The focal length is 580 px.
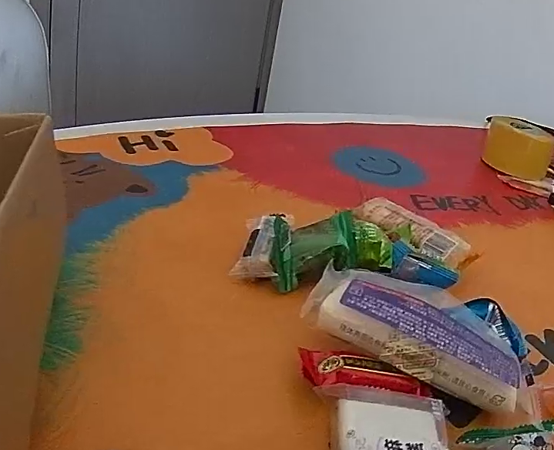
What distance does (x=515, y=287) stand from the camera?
1.332 feet

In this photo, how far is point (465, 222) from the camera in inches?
18.97

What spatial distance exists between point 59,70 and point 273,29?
0.78m

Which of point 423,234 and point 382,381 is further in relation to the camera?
point 423,234

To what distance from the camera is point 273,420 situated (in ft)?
0.88

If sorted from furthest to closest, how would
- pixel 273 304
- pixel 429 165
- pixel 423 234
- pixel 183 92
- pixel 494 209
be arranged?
pixel 183 92, pixel 429 165, pixel 494 209, pixel 423 234, pixel 273 304

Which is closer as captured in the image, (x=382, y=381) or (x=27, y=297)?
(x=27, y=297)

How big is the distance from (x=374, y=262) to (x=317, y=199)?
0.380ft

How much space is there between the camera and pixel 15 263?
8.79 inches

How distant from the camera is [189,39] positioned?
195.0 cm

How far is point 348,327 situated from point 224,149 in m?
0.29

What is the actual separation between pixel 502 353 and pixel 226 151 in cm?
32.4

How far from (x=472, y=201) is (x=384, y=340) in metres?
0.29

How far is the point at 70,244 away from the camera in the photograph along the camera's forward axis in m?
0.37

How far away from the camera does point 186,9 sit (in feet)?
6.17

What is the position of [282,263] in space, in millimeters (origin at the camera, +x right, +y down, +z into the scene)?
(3, 24, 356)

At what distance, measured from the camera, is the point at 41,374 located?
0.887ft

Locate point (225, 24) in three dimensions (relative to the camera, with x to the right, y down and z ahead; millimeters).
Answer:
(-188, -723, 1968)

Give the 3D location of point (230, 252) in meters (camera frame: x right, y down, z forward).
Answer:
(-0.031, 0.018, 0.388)

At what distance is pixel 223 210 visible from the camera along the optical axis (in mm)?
433

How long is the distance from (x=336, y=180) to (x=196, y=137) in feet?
0.47

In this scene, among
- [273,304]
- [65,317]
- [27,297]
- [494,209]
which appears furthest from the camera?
[494,209]
